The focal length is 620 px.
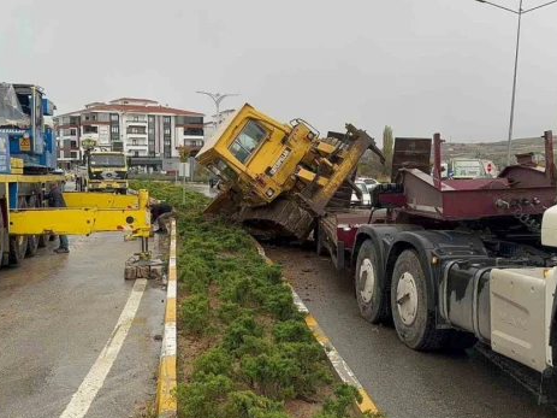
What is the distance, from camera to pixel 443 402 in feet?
16.2

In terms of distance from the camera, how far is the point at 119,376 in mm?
5431

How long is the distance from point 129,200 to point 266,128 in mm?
3227

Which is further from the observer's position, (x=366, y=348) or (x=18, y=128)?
(x=18, y=128)

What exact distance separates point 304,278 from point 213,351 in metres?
5.28

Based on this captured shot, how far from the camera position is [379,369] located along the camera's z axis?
571 cm

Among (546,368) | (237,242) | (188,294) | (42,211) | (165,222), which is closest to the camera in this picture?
(546,368)

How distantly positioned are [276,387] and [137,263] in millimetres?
5815

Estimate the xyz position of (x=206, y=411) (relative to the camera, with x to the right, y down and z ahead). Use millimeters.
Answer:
(-481, 1345, 4137)

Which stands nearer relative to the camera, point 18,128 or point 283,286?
point 283,286

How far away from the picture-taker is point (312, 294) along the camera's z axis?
9.00m

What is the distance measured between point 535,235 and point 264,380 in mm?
3397

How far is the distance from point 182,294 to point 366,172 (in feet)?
127

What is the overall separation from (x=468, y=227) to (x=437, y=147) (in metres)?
0.95

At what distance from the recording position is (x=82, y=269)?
11.0 m

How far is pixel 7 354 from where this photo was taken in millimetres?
6041

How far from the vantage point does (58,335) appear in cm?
673

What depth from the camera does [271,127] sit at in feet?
42.3

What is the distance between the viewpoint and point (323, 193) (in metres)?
12.2

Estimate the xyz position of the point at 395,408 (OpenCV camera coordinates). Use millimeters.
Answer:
(894, 1532, 4802)

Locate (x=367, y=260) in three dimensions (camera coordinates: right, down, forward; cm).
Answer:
(105, 61, 740)

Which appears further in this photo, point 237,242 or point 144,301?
point 237,242

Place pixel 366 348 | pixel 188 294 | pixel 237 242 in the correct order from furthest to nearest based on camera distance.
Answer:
pixel 237 242 → pixel 188 294 → pixel 366 348
